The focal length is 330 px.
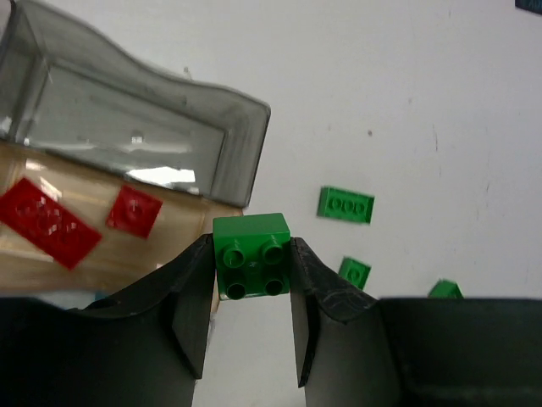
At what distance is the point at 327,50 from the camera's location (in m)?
0.338

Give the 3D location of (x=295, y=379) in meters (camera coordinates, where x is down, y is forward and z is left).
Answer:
(0.185, 0.354, -0.034)

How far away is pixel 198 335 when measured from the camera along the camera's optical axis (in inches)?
4.29

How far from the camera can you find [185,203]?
0.287 meters

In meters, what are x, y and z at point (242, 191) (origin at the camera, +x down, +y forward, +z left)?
(-0.011, 0.240, 0.016)

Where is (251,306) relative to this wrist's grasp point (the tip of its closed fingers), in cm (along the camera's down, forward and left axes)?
(8.0, 17.4, 0.8)

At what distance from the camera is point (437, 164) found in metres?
0.423

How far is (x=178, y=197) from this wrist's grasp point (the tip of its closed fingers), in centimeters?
15.2

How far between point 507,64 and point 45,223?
59.5 centimetres

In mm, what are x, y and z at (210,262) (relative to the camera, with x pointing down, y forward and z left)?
(22, 129, 21)

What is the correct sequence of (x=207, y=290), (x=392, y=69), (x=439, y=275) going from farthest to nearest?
(x=439, y=275) > (x=392, y=69) > (x=207, y=290)

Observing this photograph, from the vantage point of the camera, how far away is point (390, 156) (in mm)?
387

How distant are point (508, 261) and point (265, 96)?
46.7 centimetres

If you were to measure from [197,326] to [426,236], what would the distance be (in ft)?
1.283

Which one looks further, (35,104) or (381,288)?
(381,288)

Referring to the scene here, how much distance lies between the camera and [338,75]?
34.6 centimetres

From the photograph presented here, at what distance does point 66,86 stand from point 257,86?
6.12 inches

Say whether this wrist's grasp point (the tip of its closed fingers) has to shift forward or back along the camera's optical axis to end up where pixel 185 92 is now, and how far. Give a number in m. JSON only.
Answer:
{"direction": "forward", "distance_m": 0.098}

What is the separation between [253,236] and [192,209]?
6.52 inches

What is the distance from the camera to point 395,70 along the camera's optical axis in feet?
1.247

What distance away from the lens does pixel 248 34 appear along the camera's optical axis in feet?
0.985

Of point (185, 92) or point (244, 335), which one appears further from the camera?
point (244, 335)

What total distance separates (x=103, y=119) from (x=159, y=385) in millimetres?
233

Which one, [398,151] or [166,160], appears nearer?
[166,160]

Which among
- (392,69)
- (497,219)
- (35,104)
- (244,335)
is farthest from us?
(497,219)

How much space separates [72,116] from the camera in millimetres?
245

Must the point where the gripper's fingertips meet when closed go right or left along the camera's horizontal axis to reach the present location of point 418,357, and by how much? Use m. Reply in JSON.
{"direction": "right", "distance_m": 0.020}
